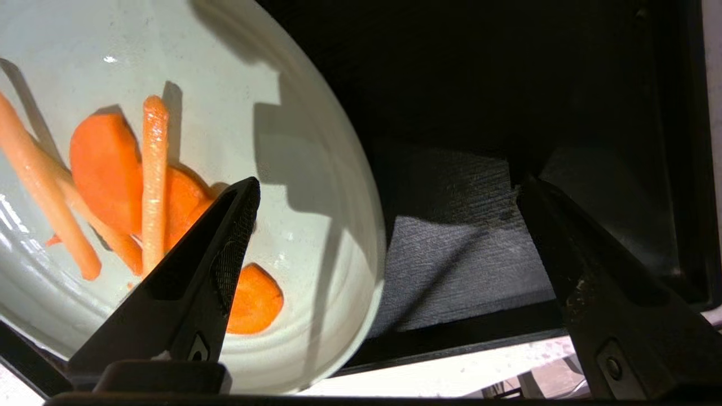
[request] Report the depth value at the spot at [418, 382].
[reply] 202 mm
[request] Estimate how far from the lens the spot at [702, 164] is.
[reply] 115 mm
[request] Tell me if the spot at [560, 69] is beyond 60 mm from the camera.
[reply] yes
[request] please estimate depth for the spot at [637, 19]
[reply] 107 mm
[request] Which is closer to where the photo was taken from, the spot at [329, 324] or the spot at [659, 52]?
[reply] the spot at [659, 52]
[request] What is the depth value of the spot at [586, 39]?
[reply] 111 mm
